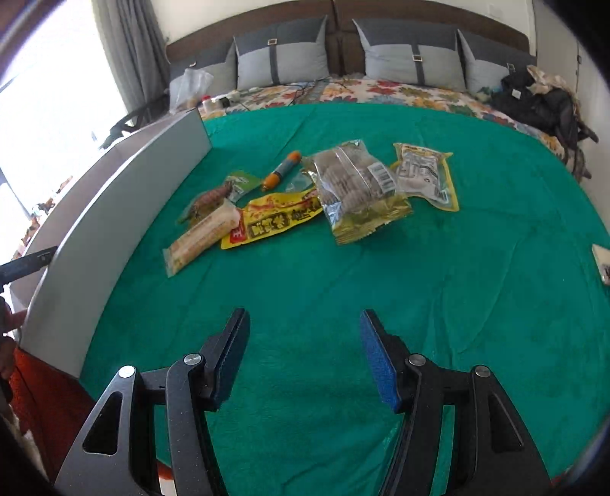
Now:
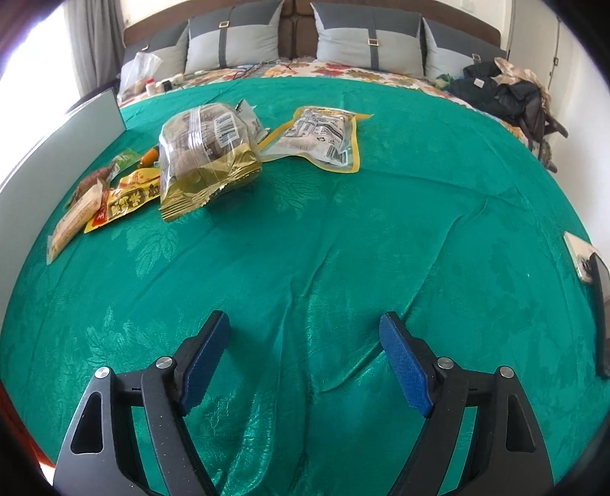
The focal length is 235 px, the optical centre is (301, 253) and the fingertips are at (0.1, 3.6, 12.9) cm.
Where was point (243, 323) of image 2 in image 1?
[400, 326]
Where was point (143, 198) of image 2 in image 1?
[287, 221]
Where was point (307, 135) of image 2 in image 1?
[416, 177]
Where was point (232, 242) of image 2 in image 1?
[383, 262]
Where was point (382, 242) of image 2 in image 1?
[475, 262]
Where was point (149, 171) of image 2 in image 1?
[282, 196]
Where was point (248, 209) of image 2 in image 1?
[387, 235]
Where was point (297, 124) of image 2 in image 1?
[405, 165]
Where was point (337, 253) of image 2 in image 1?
[453, 269]
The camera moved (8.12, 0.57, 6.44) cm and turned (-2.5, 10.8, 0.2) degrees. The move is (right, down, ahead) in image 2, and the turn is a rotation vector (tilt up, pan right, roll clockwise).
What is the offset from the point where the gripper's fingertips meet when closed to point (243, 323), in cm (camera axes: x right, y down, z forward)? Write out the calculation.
In image 1: (400, 326)
Lens distortion: too large to triangulate
Depth by eye ≈ 11.9 cm
Right of the camera ≈ -3.1 cm
Down from the camera ≈ 3.7 cm
Offset = (right, down, depth) - fingertips = (-3.1, 3.7, 11.9) - (0.1, 3.6, 12.9) = (-3.2, 0.1, -1.0) cm
Between the fingers? maybe
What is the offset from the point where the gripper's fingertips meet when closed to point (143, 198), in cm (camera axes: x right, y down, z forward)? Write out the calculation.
In image 1: (287, 221)
Lens distortion: too large to triangulate
Depth by eye ≈ 17.3 cm
Right of the camera ≈ -14.2 cm
Down from the camera ≈ -4.9 cm
Offset = (right, down, depth) - fingertips = (-14.2, -4.9, 17.3) - (0.1, 3.6, 12.9) = (-14.3, -8.5, 4.4) cm
Between the fingers? no
